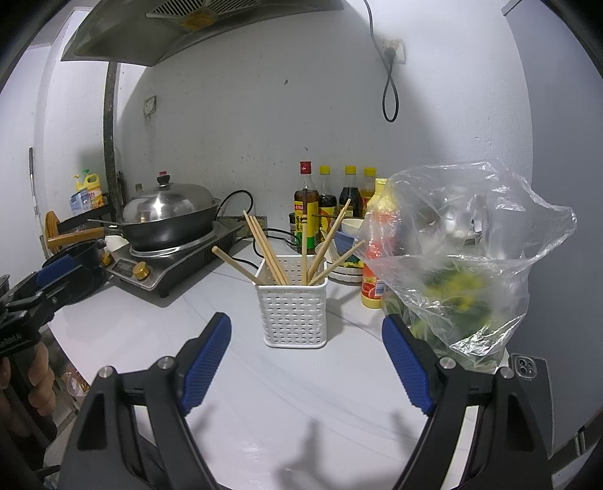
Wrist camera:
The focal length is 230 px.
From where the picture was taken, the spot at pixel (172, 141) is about 30.7 in away.
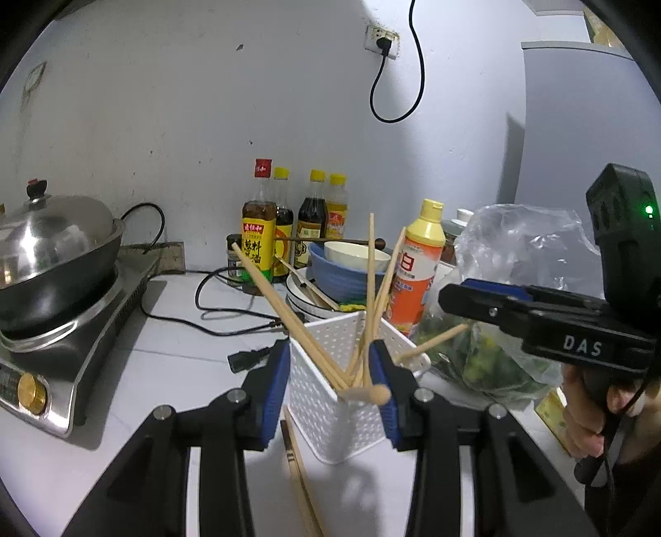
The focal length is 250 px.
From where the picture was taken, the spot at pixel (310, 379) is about 7.8 in away.
